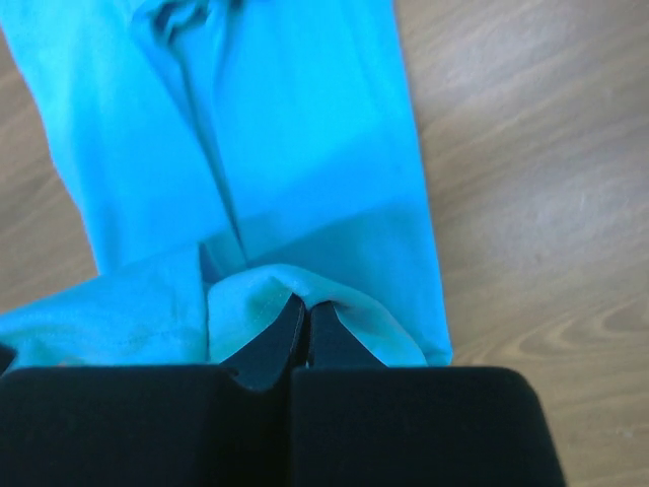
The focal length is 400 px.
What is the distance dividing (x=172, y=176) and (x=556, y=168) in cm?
20.1

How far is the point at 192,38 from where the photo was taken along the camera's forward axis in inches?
8.01

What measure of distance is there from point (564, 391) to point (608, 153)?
12.7cm

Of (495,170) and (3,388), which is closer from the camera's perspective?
(3,388)

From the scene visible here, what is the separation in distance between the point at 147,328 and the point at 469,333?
0.165 metres

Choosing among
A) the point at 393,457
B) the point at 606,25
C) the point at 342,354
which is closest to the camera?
the point at 393,457

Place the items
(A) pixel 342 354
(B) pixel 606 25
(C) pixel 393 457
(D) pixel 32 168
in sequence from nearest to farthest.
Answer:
(C) pixel 393 457 < (A) pixel 342 354 < (B) pixel 606 25 < (D) pixel 32 168

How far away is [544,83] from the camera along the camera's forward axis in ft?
0.581

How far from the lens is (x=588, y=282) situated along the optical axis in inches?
7.75

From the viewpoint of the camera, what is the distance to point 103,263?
0.256 meters

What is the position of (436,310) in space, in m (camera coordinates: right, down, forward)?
(0.059, 0.035, 0.215)

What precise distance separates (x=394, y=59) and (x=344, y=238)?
9.0 cm

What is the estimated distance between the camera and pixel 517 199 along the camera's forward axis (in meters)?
0.193

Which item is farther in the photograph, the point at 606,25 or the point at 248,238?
the point at 248,238

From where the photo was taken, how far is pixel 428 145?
0.196m

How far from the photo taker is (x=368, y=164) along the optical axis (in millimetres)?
199

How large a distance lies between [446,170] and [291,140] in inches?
3.15

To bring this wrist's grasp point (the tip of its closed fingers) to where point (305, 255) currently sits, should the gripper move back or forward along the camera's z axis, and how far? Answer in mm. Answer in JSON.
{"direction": "forward", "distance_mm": 73}

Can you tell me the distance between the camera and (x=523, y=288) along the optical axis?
0.205m

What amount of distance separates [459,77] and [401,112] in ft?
0.101

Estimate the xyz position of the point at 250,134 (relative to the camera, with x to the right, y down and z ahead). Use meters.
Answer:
(-0.040, -0.059, 0.210)

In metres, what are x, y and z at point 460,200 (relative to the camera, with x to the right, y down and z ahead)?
(0.067, -0.023, 0.200)

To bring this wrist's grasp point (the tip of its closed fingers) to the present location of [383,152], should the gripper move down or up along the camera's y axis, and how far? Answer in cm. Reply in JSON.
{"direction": "up", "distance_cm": 6.5}

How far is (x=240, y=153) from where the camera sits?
0.704 feet

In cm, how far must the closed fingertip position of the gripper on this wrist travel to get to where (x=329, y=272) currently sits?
7.3

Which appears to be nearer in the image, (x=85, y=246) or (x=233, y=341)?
(x=233, y=341)

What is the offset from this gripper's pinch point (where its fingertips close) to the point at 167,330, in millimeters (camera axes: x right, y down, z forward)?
(-66, 19, 31)
